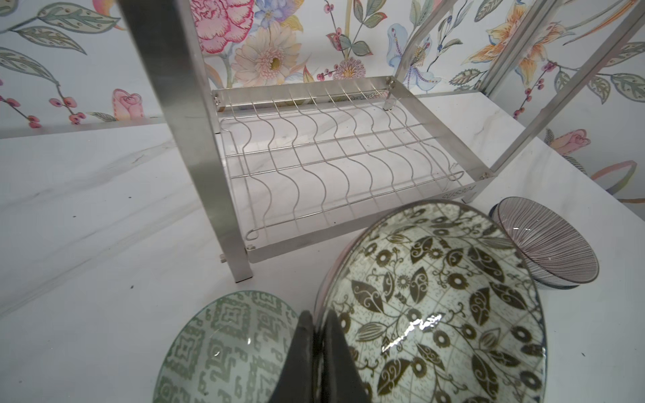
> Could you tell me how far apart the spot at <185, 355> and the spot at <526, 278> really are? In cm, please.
25.7 centimetres
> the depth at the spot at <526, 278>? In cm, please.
11.4 centimetres
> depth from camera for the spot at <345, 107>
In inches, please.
20.1 inches
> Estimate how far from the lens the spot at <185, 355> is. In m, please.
0.201 metres
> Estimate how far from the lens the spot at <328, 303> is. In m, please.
0.089 metres
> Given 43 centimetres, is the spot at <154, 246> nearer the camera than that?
Yes
